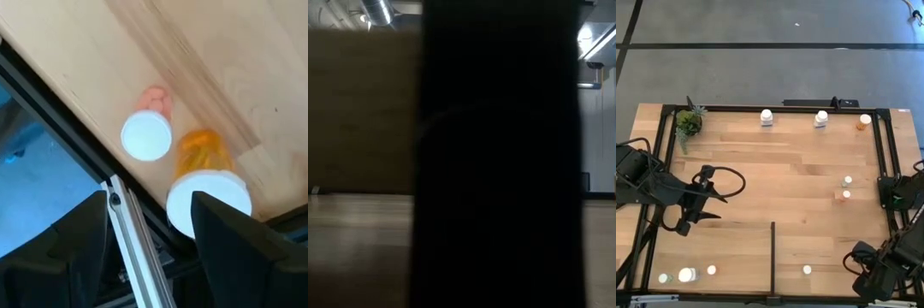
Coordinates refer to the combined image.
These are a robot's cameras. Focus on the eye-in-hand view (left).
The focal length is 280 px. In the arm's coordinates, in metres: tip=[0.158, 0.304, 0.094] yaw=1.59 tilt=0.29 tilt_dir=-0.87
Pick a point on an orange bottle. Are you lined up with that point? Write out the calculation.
Orange bottle: pixel (200, 167)
Going straight down, the gripper lands at: (165, 148)
Gap right in the image: about 0.020 m
Gap up in the image: about -0.012 m
Image right, in the arm's axes = (cos(yaw), sin(yaw)) = (cos(1.59), sin(1.59)) = (-0.019, 1.000)
Image up, in the arm's axes = (-sin(yaw), cos(yaw)) = (-1.000, -0.019)
Move = gap right * image right + gap up * image up = 0.020 * (-0.019, 1.000) + (-0.012) * (-1.000, -0.019) = (0.012, 0.020) m
Target = tip + move = (0.158, 0.304) + (0.012, 0.020) = (0.170, 0.324) m
Length of the move = sqrt(0.012^2 + 0.020^2) = 0.023 m
Lined up (within 0.02 m)? 0.023 >= 0.02, so no
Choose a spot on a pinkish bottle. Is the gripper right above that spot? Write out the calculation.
Pinkish bottle: pixel (147, 132)
Going straight down, the gripper lands at: (165, 148)
Gap right in the image: about -0.010 m
Gap up in the image: about 0.008 m
Image right, in the arm's axes = (cos(yaw), sin(yaw)) = (cos(1.59), sin(1.59)) = (-0.019, 1.000)
Image up, in the arm's axes = (-sin(yaw), cos(yaw)) = (-1.000, -0.019)
Move = gap right * image right + gap up * image up = -0.010 * (-0.019, 1.000) + 0.008 * (-1.000, -0.019) = (-0.008, -0.010) m
Target = tip + move = (0.158, 0.304) + (-0.008, -0.010) = (0.150, 0.294) m
Length of the move = sqrt((-0.008)^2 + (-0.010)^2) = 0.013 m
Lined up (within 0.02 m)? 0.013 < 0.02, so yes
